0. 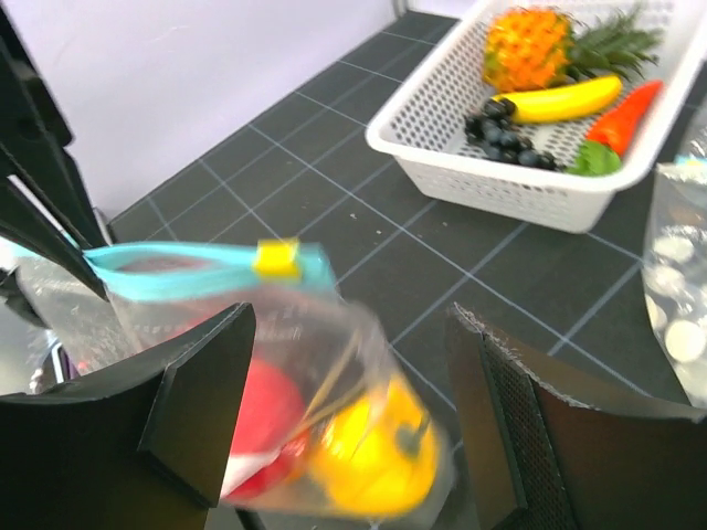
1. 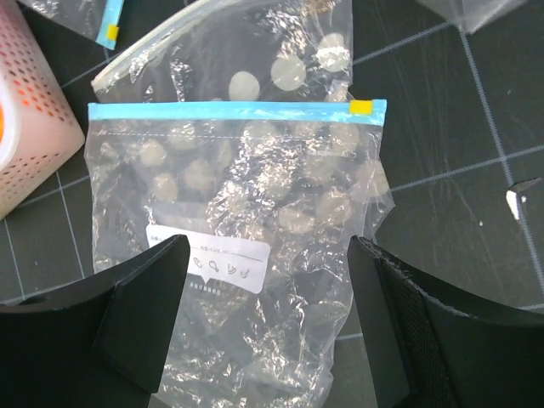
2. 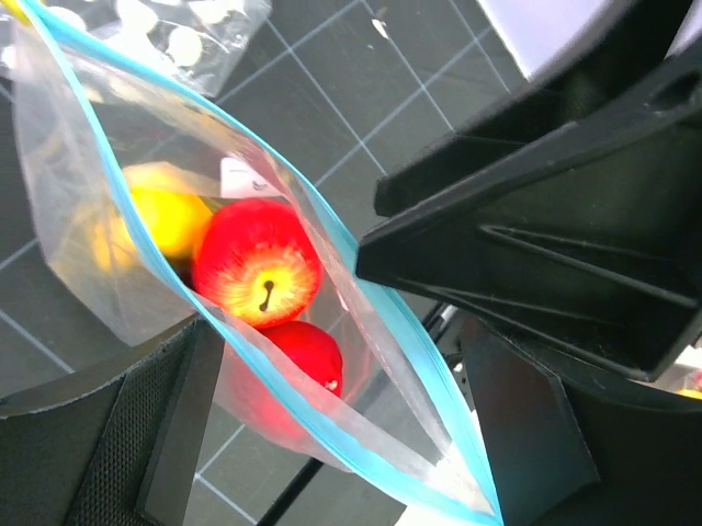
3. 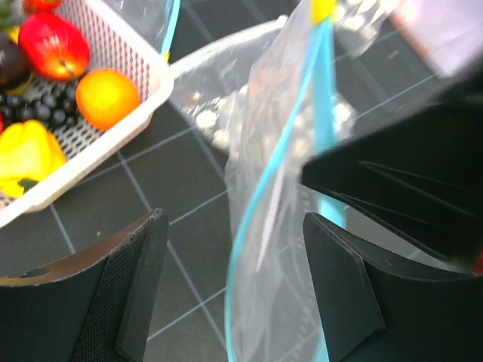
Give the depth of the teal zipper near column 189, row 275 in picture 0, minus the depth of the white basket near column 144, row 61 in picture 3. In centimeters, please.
-19.6 centimeters.
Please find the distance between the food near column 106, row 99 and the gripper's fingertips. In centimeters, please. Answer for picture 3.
28.0 centimeters.
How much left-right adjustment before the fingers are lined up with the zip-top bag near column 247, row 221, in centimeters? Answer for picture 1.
1.9 centimeters to the left.
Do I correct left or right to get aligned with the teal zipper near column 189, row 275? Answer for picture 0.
Left.
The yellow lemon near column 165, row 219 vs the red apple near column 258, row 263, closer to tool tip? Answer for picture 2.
The red apple.
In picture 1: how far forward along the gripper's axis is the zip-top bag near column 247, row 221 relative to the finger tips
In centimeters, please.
8.8 centimeters.
